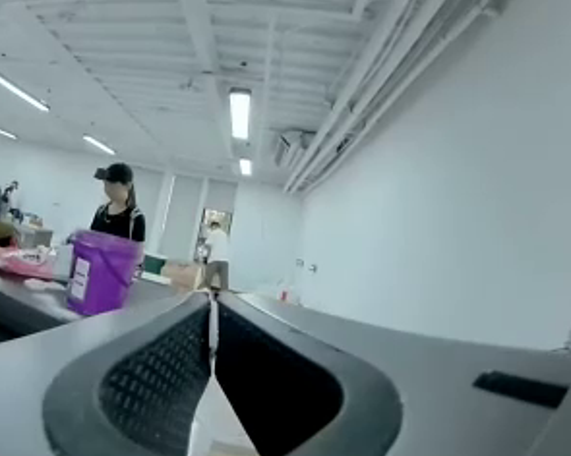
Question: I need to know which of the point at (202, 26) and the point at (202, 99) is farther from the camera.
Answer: The point at (202, 99).

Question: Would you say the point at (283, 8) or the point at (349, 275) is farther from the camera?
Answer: The point at (349, 275).

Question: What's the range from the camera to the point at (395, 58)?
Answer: 5.3 feet.

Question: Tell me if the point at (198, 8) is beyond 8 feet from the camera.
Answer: Nope.

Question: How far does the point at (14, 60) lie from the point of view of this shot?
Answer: 6.8 feet.

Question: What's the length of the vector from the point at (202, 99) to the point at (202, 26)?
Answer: 5.1 feet.

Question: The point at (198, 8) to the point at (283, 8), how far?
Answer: 2.1 feet.

